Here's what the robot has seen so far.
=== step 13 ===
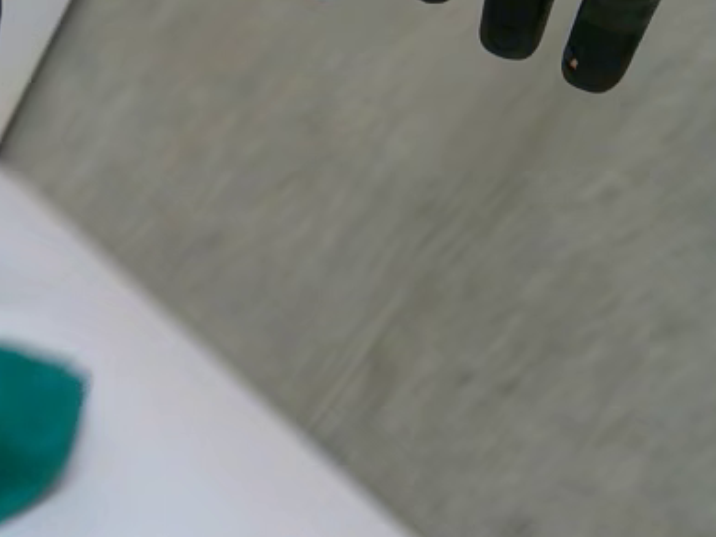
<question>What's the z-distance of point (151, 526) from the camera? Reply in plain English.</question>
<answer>From where the picture was taken, point (151, 526) is about 19.0 inches away.</answer>
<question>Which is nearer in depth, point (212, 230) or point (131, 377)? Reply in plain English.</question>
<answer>The nearer to the camera, of point (212, 230) and point (131, 377), is point (131, 377).</answer>
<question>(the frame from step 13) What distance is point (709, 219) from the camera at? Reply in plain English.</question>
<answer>Point (709, 219) appears at a camera distance of 23.9 inches.</answer>
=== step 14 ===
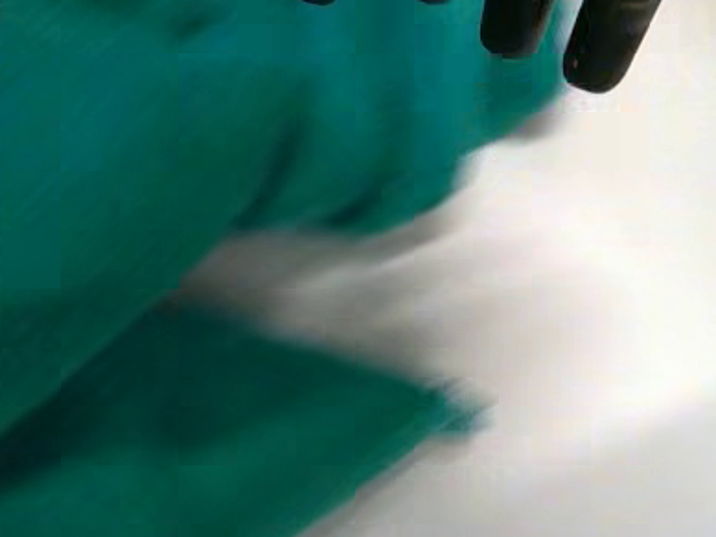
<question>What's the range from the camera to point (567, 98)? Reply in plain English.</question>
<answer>Point (567, 98) appears at a camera distance of 17.2 inches.</answer>
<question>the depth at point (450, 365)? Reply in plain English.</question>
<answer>The distance from the camera to point (450, 365) is 13.0 inches.</answer>
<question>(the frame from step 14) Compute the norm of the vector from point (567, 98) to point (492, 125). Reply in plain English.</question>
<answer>The Euclidean distance from point (567, 98) to point (492, 125) measures 2.5 inches.</answer>
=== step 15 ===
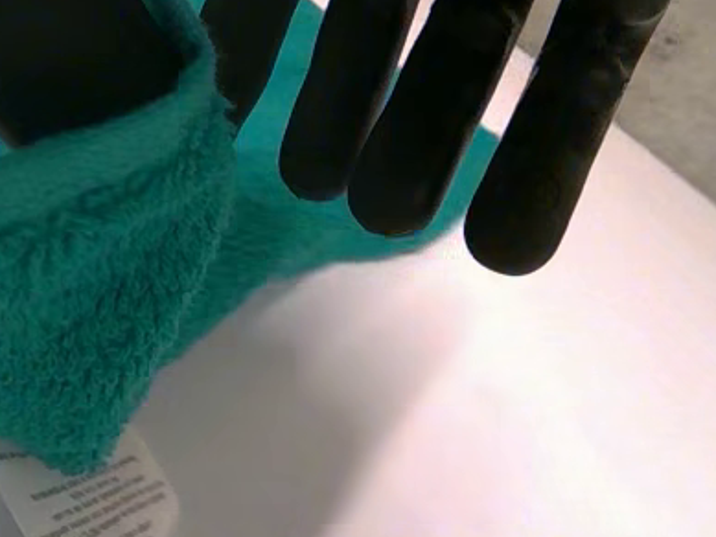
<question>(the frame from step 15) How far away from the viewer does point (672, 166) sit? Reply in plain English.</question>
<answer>The estimated depth of point (672, 166) from the camera is 25.1 inches.</answer>
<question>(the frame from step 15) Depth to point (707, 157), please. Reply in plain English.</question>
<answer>Relative to the camera, point (707, 157) sits at a depth of 24.7 inches.</answer>
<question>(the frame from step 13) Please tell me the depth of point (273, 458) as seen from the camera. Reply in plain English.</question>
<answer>In camera coordinates, point (273, 458) has a depth of 26.0 inches.</answer>
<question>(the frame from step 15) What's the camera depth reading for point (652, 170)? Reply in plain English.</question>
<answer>Relative to the camera, point (652, 170) sits at a depth of 23.8 inches.</answer>
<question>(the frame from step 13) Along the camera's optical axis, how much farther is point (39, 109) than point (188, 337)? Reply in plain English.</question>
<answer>The range offset of point (39, 109) beyond point (188, 337) is 5.2 inches.</answer>
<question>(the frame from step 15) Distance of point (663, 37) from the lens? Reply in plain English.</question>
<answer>From the look of it, point (663, 37) is 24.3 inches from the camera.</answer>
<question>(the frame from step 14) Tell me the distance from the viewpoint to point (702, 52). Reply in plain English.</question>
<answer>Point (702, 52) has a depth from the camera of 20.8 inches.</answer>
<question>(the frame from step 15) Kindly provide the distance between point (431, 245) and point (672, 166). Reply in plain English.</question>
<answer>Measured in 3D, the distance from point (431, 245) to point (672, 166) is 14.6 inches.</answer>
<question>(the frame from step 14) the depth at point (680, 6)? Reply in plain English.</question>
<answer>The camera is separated from point (680, 6) by 22.4 inches.</answer>
